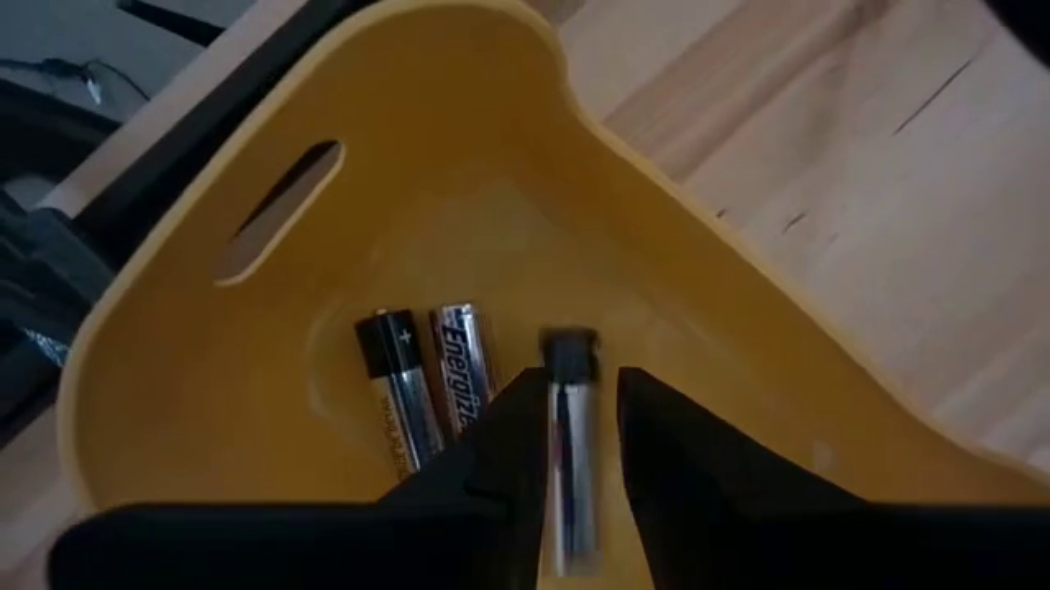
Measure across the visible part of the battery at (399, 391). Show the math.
True span ≈ 1.2 cm
Endpoints: (378, 398), (425, 384)
Span in the image = √((425 − 378)² + (398 − 384)²) = 49 px
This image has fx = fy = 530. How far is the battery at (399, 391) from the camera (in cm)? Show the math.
Depth = focal length × true span ÷ span in the image = 530 × 1.2 ÷ 49 = 13.0 cm
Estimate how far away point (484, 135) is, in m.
0.114
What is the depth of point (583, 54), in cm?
13.3
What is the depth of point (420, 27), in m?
0.079
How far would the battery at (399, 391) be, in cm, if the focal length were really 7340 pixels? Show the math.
Depth = focal length × true span ÷ span in the image = 7340 × 1.2 ÷ 49 = 179.8 cm
